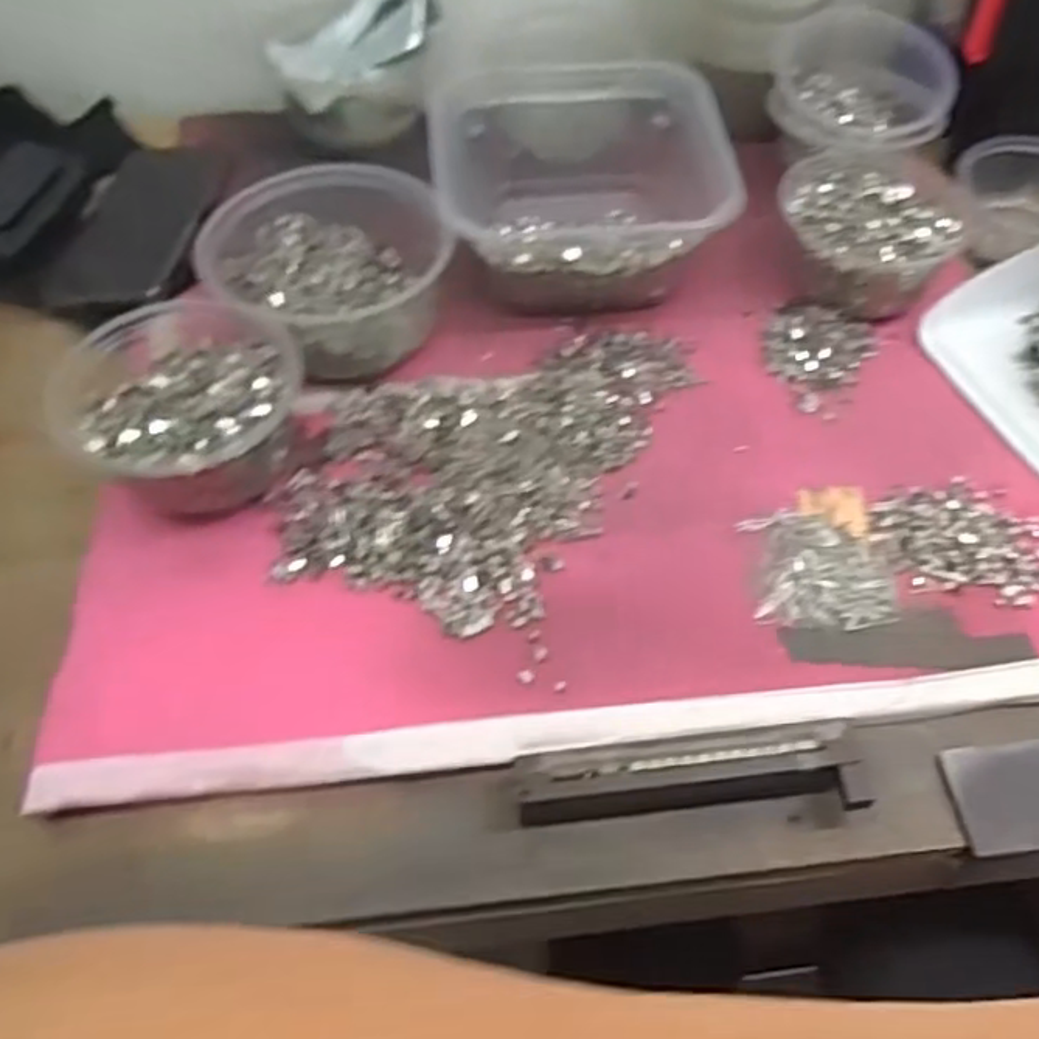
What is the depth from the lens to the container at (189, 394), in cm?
48.1
